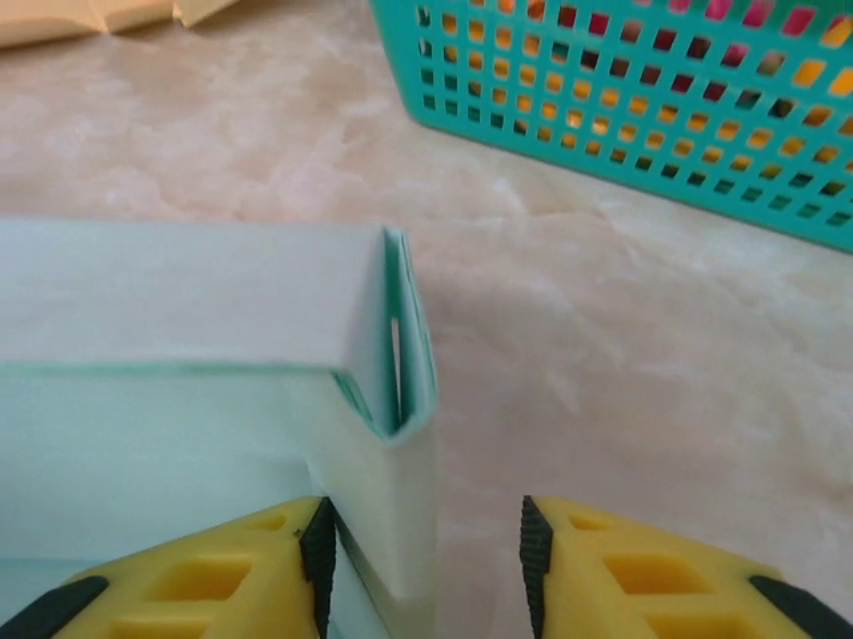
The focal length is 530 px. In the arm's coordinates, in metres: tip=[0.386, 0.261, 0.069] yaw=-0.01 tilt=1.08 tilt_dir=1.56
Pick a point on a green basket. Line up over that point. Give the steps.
Green basket: pixel (629, 92)
Spot straight below the gripper: (427, 583)
Gap right in the picture ≈ 0.073 m
Gap up in the picture ≈ 0.149 m
Picture right, in the arm's axes = (cos(yaw), sin(yaw)) = (cos(-0.01), sin(-0.01)) = (1.000, -0.010)
Picture up, in the arm's axes = (-sin(yaw), cos(yaw)) = (0.010, 1.000)
Move = gap right × picture right + gap up × picture up = 0.073 × (1.000, -0.010) + 0.149 × (0.010, 1.000) = (0.074, 0.148) m
Goal = tip + move = (0.386, 0.261) + (0.074, 0.148) = (0.460, 0.409) m
Length of the move = √(0.074² + 0.148²) = 0.165 m
Lined up already (within 0.02 m)? 0.165 ≥ 0.02, so no
